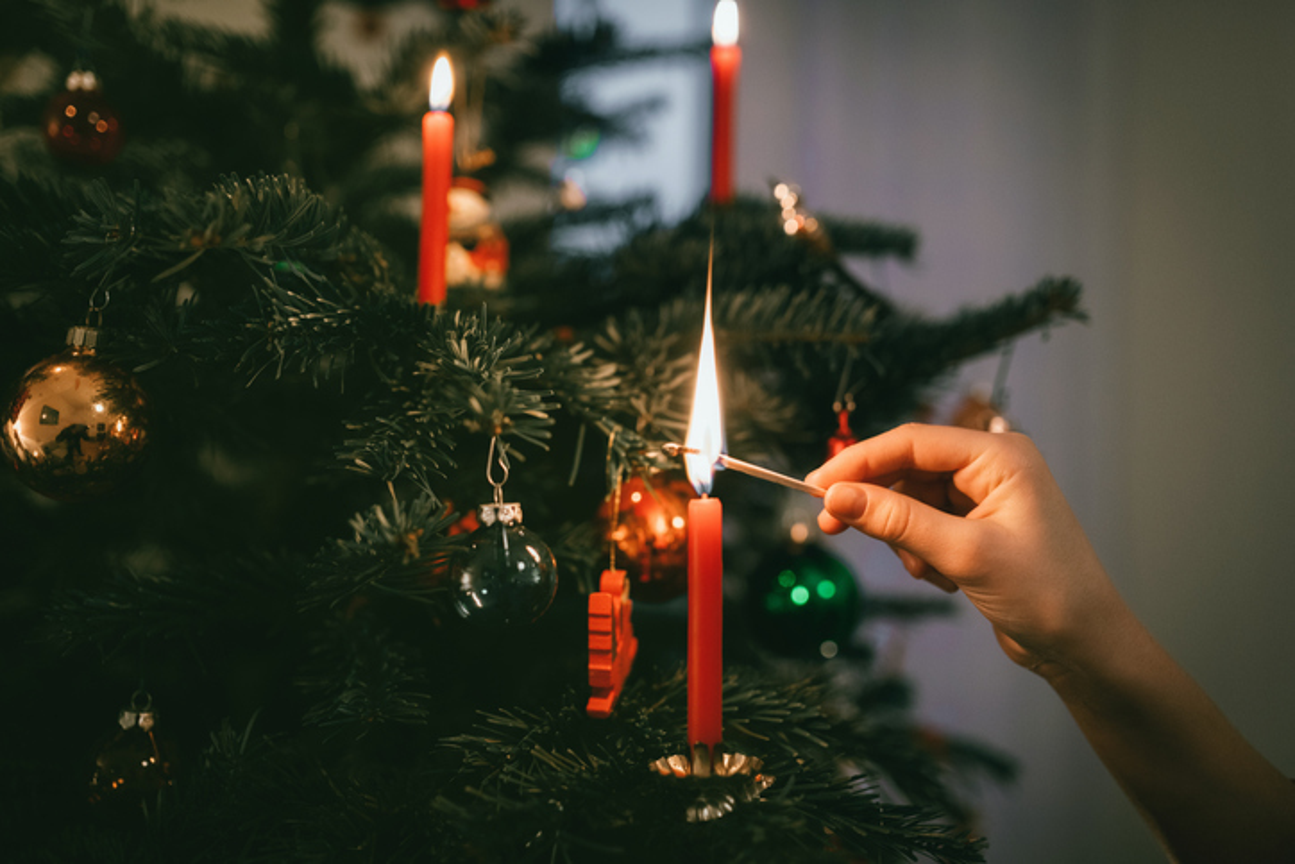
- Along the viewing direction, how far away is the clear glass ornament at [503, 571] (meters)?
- 0.26m.
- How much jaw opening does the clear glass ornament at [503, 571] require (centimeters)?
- 4cm.
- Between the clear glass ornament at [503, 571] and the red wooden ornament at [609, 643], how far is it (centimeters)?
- 5cm.
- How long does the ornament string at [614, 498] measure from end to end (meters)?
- 0.05m.
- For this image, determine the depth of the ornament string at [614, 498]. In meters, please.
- 0.32m.
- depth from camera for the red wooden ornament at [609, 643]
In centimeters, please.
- 28cm.
